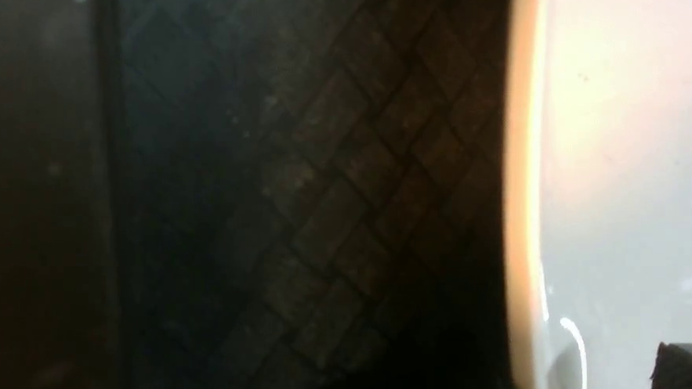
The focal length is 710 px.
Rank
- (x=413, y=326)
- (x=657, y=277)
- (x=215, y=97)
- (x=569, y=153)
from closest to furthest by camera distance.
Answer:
(x=215, y=97), (x=413, y=326), (x=569, y=153), (x=657, y=277)

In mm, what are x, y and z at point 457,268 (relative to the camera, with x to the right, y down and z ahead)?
(20, 14, 131)

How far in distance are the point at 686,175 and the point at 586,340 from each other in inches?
1.79

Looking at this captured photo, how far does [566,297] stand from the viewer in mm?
152

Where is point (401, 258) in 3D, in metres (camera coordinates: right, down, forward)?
(0.010, 0.011, 0.123)

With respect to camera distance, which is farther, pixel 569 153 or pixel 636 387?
pixel 636 387

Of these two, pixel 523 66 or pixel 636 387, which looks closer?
pixel 523 66

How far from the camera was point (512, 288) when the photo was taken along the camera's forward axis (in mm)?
139

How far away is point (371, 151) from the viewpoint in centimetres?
11.6

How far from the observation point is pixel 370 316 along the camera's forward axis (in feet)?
0.40

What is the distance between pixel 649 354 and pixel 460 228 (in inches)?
2.87

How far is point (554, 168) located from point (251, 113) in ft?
0.23

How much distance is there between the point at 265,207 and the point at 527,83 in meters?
0.06

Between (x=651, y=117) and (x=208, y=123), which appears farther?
(x=651, y=117)

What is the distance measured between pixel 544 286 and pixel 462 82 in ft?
0.16

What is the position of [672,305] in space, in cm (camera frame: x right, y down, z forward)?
(7.8, 2.7, 17.4)

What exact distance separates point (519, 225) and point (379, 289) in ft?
0.11

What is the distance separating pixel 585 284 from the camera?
0.507 ft

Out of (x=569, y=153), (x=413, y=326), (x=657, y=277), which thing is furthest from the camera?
(x=657, y=277)

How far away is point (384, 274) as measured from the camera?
121 mm

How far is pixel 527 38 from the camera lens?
5.19 inches

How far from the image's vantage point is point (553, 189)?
145mm

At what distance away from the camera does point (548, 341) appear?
14.8cm
